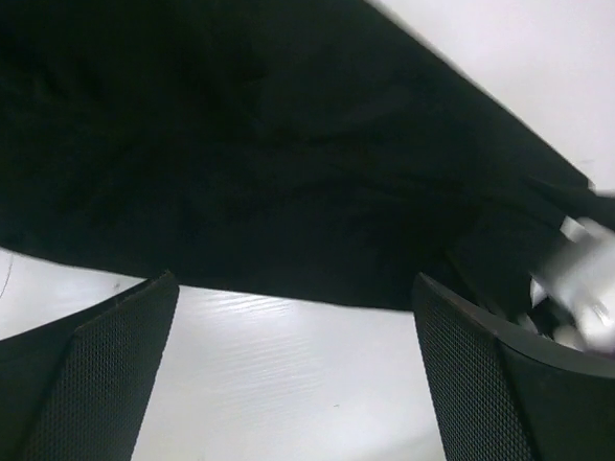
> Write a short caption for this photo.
Black cloth on a white surface
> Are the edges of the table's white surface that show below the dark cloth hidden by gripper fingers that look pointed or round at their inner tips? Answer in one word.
Pointed
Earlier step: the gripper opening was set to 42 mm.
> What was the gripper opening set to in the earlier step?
42 mm
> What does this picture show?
A piece of black fabric lies spread on a shiny white surface, with two dark gripper fingers at the bottom corners and a blurry dark and pale object at the right.
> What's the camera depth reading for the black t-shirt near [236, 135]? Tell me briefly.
In camera coordinates, the black t-shirt near [236, 135] has a depth of 240 mm.
